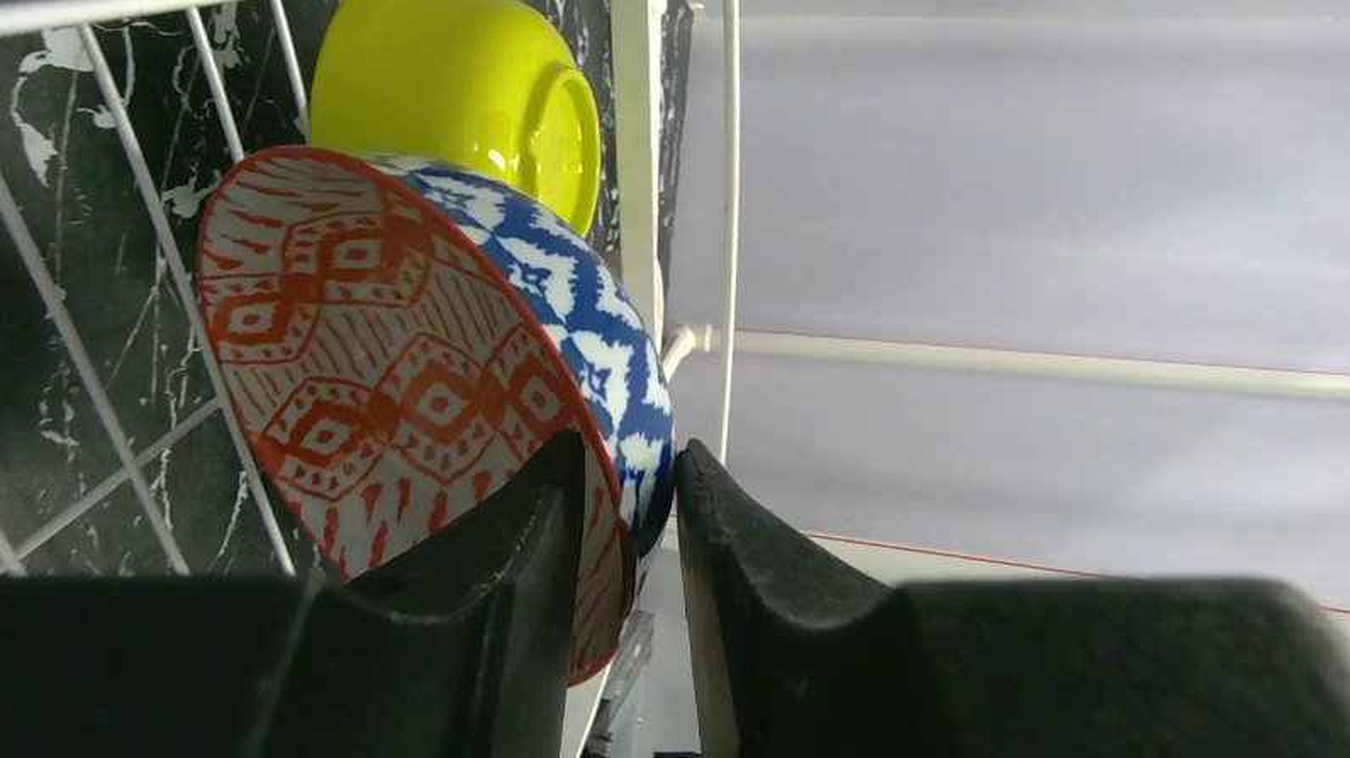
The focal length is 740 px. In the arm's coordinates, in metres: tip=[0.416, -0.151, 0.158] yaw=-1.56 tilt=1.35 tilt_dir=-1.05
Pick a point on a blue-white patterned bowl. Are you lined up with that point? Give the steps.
Blue-white patterned bowl: at (585, 307)
Going straight down, the gripper lands at: (264, 398)
Offset right in the image ≈ -0.021 m (measured in the arm's xy plane; from this camera angle, the point appears right of the landing spot)
Offset up in the image ≈ 0.035 m
Image right, in the arm's axes = (cos(yaw), sin(yaw)) = (cos(-1.56), sin(-1.56)) = (0.011, -1.000)
Image up, in the arm's axes = (-sin(yaw), cos(yaw)) = (1.000, 0.011)
Move = offset right * image right + offset up * image up = -0.021 * (0.011, -1.000) + 0.035 * (1.000, 0.011) = (0.035, 0.021) m
Goal = tip + move = (0.416, -0.151) + (0.035, 0.021) = (0.451, -0.130) m
Length of the move = sqrt(0.035^2 + 0.021^2) = 0.041 m
Lined up (within 0.02 m)? 0.041 >= 0.02, so no
